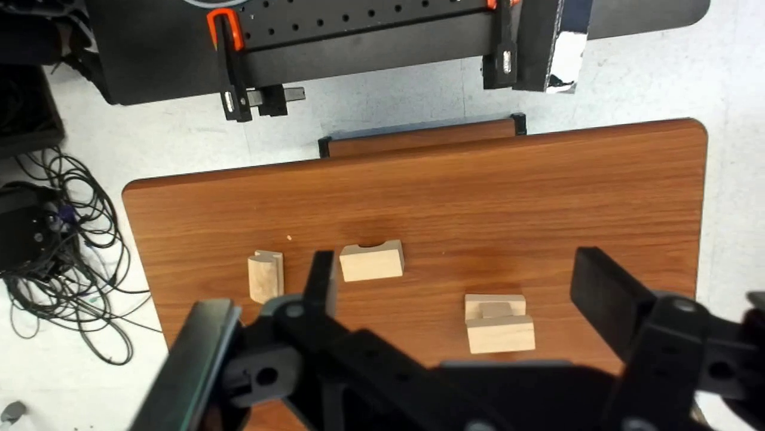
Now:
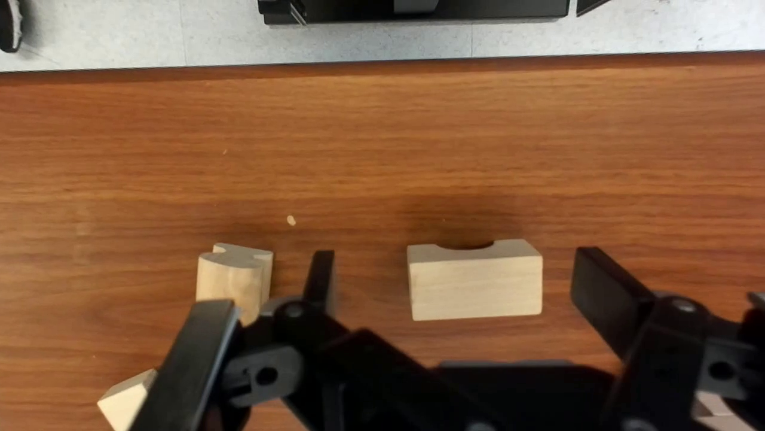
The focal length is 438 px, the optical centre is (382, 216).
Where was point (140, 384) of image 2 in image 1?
hidden
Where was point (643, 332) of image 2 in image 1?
on the gripper
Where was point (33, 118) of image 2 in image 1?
[168, 199]
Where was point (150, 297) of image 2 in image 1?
[228, 277]
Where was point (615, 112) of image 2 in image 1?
[434, 177]
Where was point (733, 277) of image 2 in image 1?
[510, 252]
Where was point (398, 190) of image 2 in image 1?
[336, 220]
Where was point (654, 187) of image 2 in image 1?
[460, 211]
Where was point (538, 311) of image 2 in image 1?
[397, 275]
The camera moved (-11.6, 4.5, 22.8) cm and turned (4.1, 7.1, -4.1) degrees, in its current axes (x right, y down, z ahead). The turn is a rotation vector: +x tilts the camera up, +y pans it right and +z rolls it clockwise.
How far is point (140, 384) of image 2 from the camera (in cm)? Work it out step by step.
In image 1: hidden, so can't triangulate
Depth by eye ≈ 24.2 cm
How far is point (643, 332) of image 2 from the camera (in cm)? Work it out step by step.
In image 1: it moves with the camera, so can't triangulate
Depth by eye ≈ 9.8 cm
